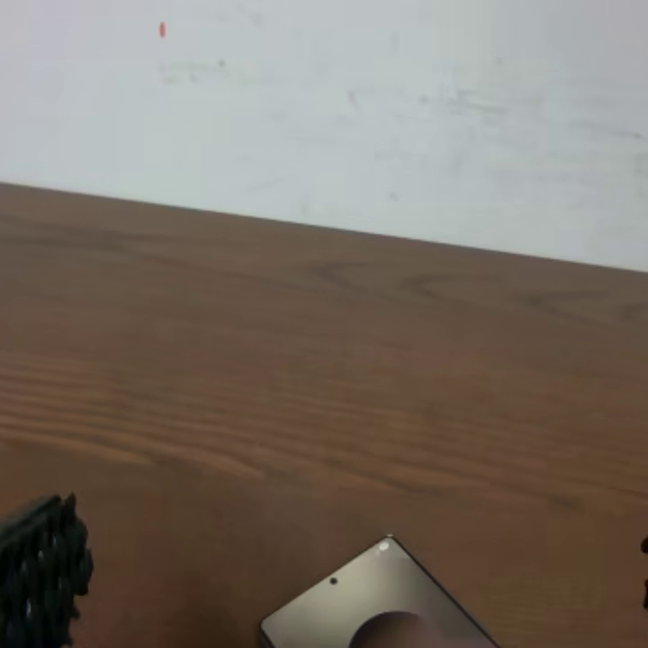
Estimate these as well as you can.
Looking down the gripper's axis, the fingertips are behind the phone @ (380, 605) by 10 centimeters.
